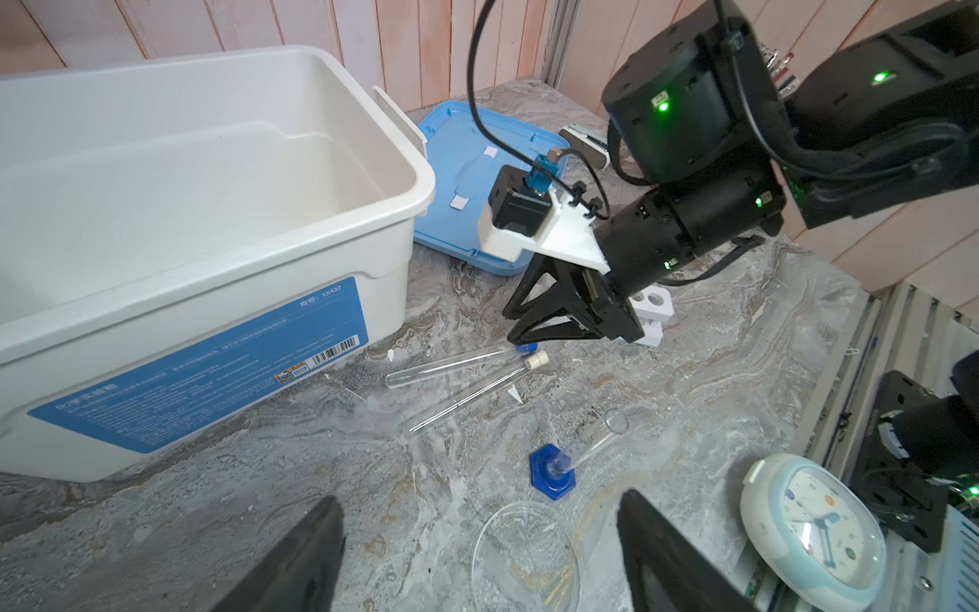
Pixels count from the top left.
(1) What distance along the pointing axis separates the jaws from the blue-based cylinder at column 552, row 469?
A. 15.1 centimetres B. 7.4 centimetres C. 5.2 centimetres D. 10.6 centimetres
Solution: A. 15.1 centimetres
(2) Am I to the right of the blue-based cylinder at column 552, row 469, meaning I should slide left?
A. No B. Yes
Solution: A. No
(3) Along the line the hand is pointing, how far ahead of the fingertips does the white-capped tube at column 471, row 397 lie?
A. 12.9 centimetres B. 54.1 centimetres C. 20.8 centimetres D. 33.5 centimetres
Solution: C. 20.8 centimetres
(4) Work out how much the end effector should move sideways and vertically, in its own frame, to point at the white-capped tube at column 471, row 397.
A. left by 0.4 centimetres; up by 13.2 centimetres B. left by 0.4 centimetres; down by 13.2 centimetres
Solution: B. left by 0.4 centimetres; down by 13.2 centimetres
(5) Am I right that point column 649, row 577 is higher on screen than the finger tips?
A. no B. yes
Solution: A. no
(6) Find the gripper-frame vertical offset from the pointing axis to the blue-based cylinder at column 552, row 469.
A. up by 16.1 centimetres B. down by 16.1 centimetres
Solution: B. down by 16.1 centimetres
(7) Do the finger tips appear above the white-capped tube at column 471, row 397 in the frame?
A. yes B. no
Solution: B. no
